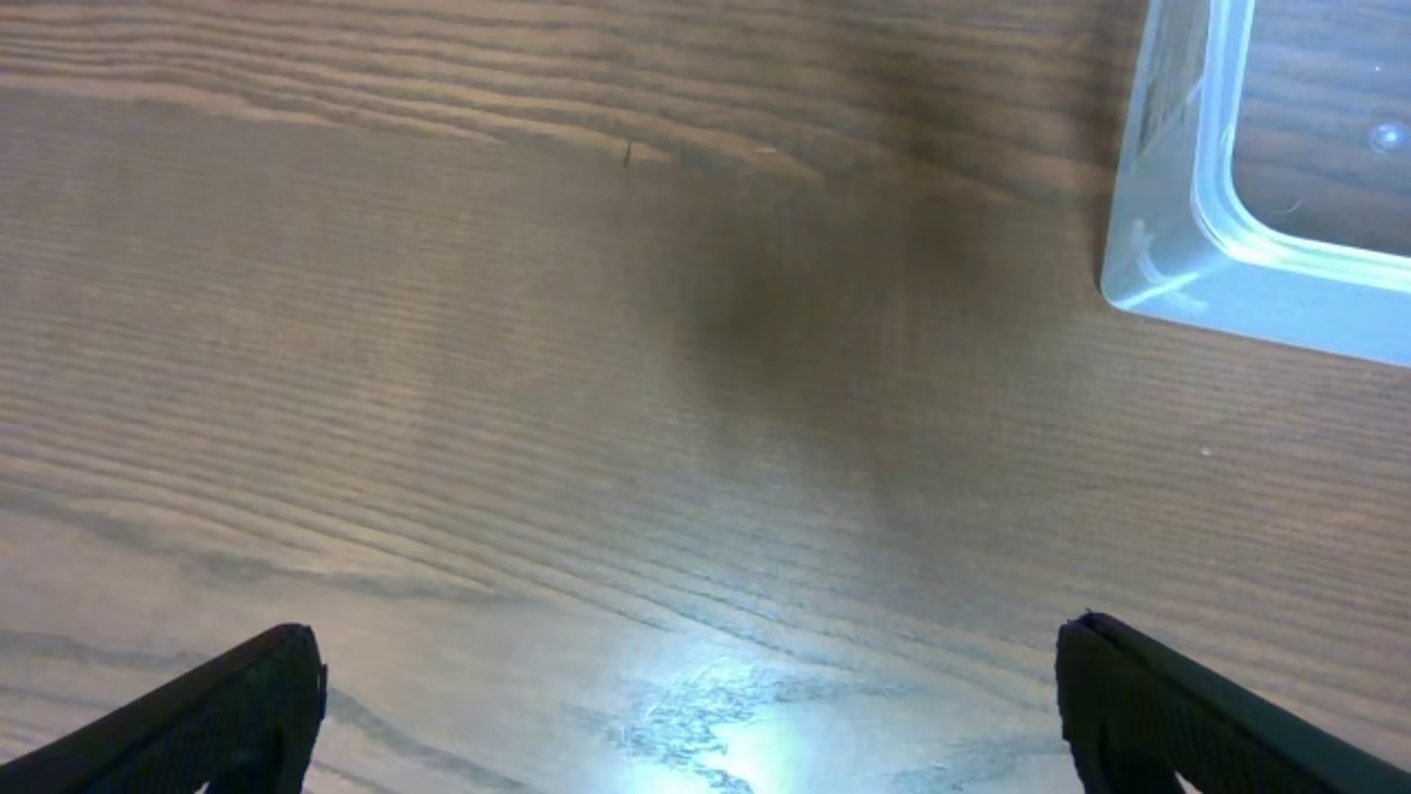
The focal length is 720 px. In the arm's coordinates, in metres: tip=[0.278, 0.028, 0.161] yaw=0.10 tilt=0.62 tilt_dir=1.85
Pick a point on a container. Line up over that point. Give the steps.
Container: at (1207, 241)
Where the gripper would land: (766, 559)
Gap right in the picture ≈ 0.109 m
Gap up in the picture ≈ 0.082 m
Picture right, in the arm's axes = (cos(yaw), sin(yaw)) = (cos(0.10), sin(0.10)) = (0.995, 0.100)
Picture up, in the arm's axes = (-sin(yaw), cos(yaw)) = (-0.100, 0.995)
Move = gap right * picture right + gap up * picture up = 0.109 * (0.995, 0.100) + 0.082 * (-0.100, 0.995) = (0.100, 0.092) m
New position = tip + move = (0.278, 0.028) + (0.100, 0.092) = (0.378, 0.120) m
Distance to move = sqrt(0.100^2 + 0.092^2) = 0.136 m
Lined up before the move (within 0.02 m)? 0.136 >= 0.02, so no
